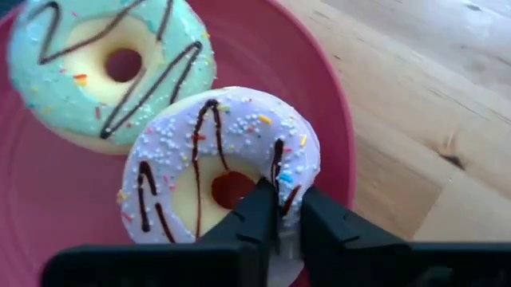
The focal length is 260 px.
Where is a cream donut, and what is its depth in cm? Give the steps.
Position in the image: (97, 108)
Opposite edges: (10, 76), (214, 76)
Apparent size = 214 - 10 = 204 px
True size ~ 8.6 cm
Depth = focal length * true size / apparent size = 260 * 8.6 / 204 = 11.0 cm
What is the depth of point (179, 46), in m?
0.108
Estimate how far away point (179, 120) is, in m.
0.092
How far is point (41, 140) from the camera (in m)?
0.143
